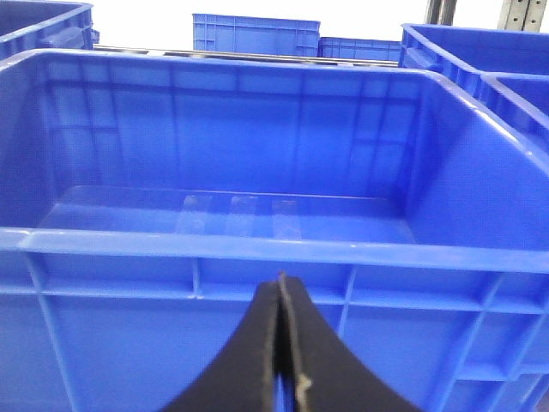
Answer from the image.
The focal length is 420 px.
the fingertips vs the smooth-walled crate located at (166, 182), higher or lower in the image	lower
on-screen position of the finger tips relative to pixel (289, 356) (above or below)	above
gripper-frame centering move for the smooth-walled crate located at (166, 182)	left 0.13 m / down 0.09 m
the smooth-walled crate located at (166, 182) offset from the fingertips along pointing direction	0.37 m
